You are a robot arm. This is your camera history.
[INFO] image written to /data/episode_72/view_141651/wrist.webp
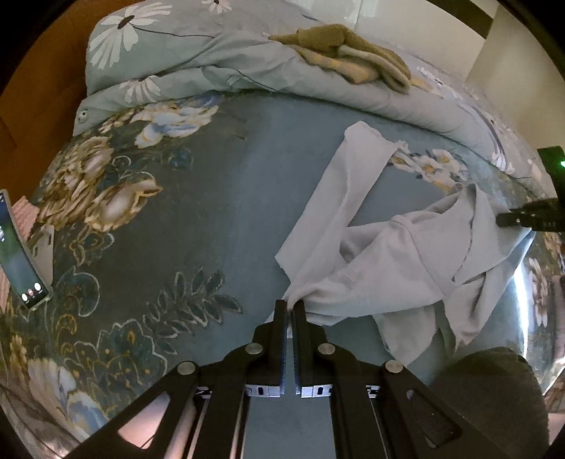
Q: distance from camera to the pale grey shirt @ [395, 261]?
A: Depth: 142 millimetres.
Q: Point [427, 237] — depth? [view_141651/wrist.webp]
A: Point [427, 237] sits about 144 millimetres away.
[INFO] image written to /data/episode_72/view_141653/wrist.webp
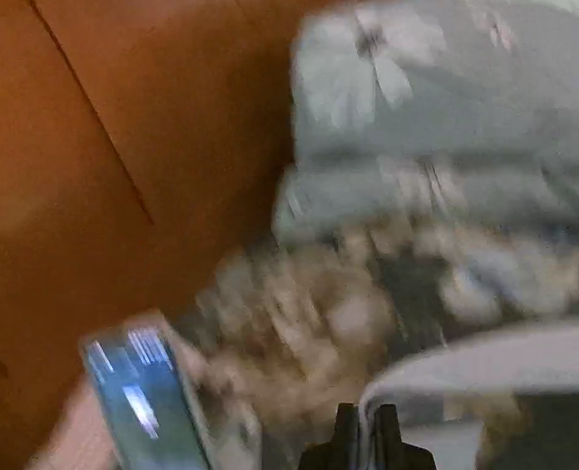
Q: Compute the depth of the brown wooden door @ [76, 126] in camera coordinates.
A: It's roughly 391 millimetres from the lens.
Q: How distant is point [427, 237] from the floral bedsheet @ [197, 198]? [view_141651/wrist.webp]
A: Straight line: 244 millimetres.
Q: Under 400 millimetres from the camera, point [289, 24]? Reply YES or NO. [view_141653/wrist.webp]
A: NO
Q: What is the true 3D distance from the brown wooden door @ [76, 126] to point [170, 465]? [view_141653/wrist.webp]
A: They're about 378 millimetres apart.
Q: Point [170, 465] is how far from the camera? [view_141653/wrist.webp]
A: It's about 214 millimetres away.
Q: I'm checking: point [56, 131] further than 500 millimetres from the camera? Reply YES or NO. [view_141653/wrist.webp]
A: NO
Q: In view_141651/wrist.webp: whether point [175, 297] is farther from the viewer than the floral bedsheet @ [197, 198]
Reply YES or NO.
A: NO
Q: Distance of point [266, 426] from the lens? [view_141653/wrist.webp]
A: About 300 millimetres.
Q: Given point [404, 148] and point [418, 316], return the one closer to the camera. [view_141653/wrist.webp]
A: I'd say point [418, 316].
